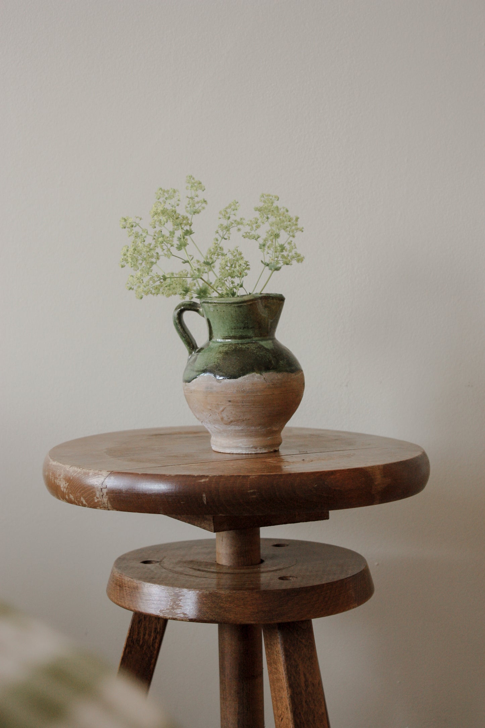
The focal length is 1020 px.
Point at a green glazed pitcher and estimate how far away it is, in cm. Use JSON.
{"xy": [241, 372], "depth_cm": 87.1}
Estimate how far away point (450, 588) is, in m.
1.16
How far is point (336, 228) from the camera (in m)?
1.16
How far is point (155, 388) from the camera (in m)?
1.19
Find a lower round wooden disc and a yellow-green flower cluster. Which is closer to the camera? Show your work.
Lower round wooden disc: pixel (240, 587), depth ≈ 82.1 cm
Yellow-green flower cluster: pixel (216, 256), depth ≈ 92.2 cm
Depths: 82.1 < 92.2
Closer: lower round wooden disc
